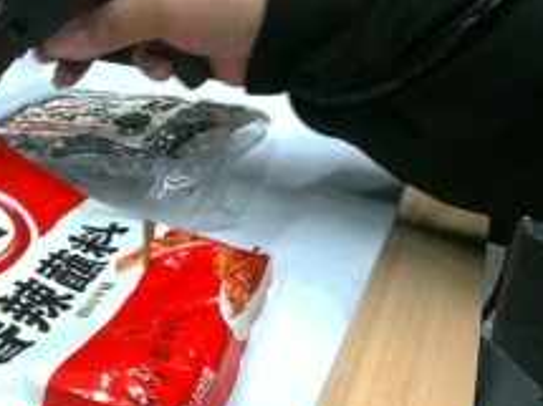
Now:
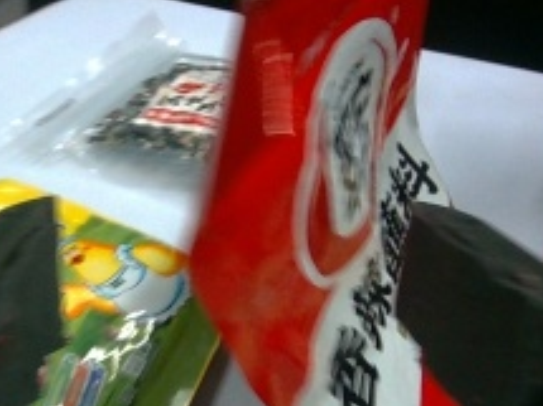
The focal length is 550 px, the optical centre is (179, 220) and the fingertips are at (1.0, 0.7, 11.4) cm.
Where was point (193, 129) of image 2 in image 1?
[47, 134]
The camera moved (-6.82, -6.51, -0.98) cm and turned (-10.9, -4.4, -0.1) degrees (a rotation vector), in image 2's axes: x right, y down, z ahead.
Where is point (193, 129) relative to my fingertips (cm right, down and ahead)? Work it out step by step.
In image 1: (47, 134)
Lens distortion: small
Without the rotation = (47, 134) rotated by (10.9, 4.4, 0.1) degrees = (86, 24)
Parallax in x = 86 − 193 = -107 px
Pixels from centre = 86 − 179 = -93 px
Depth = (focal length × move right − pixels from centre × move ahead) / parallax = (550 × (-6.82) − (-93) × (-0.98)) / (-107) = (-3751 − 91.14) / (-107) = -3842.14 / (-107) = 35.9 cm
Right of the camera = (x − centre x) × depth / focal length = (193 − 179) × 35.9 / 550 = 0.9 cm
Down from the camera = (y − centre y) × depth / focal length = (129 − 220) × 35.9 / 550 = -5.9 cm
From the fingertips = (right, down, depth) − fingertips = (0.9, -5.9, 35.9) − (1.0, 0.7, 11.4) = (-0.1, -6.6, 24.5) cm
Would the fingertips close on that exact spot? no
